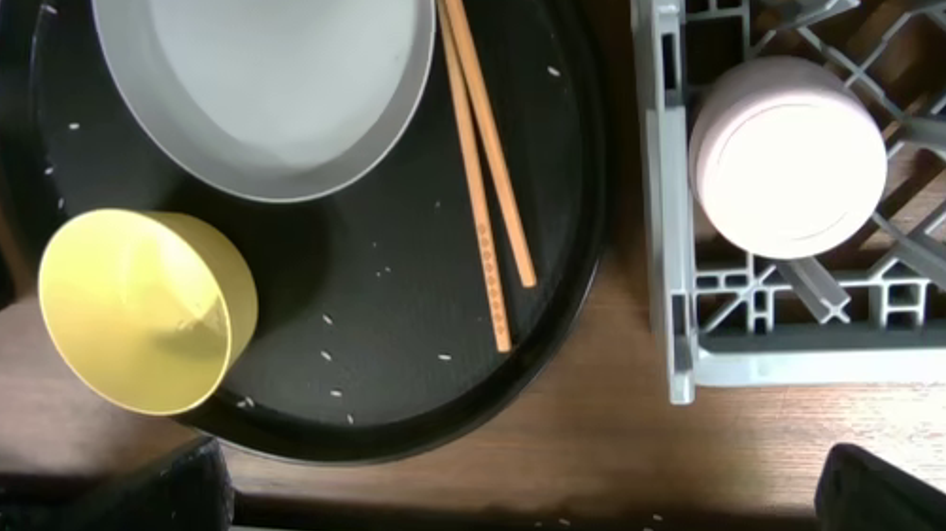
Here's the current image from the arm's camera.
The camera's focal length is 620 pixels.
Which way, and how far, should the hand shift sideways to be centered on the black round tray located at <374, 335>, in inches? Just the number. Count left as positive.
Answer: +3.3
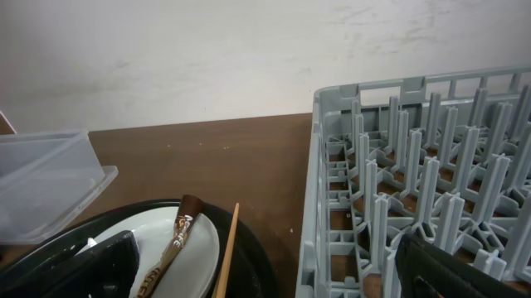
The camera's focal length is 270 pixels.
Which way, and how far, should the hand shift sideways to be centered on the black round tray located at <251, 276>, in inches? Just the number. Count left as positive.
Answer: +0.5
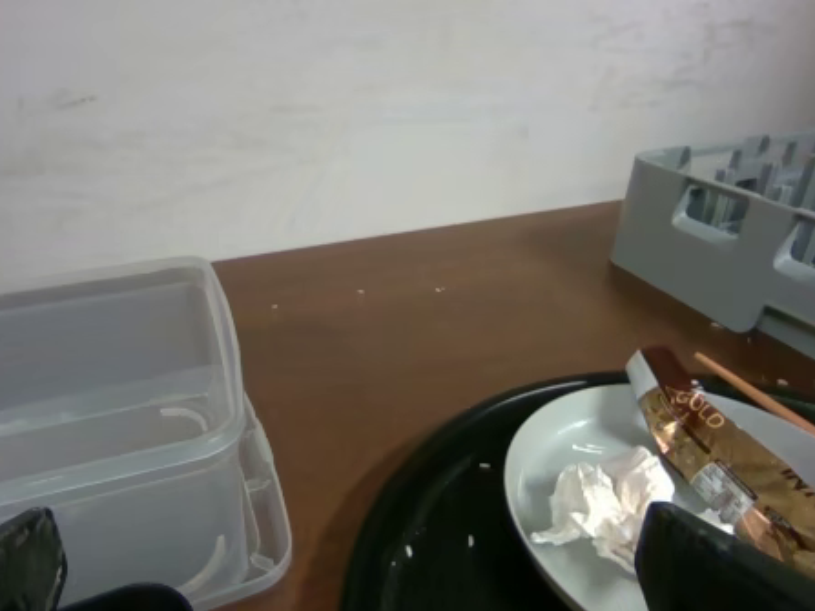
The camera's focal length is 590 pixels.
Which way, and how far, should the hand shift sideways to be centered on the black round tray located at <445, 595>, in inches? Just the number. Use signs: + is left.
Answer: -1.6
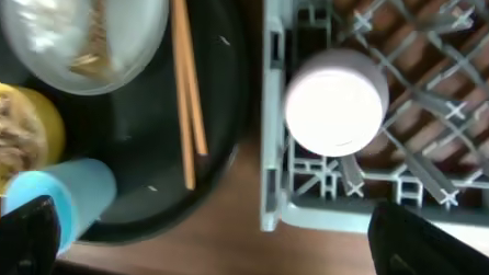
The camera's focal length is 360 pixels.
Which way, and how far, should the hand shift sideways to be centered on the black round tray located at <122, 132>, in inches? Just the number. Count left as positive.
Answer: +3.6
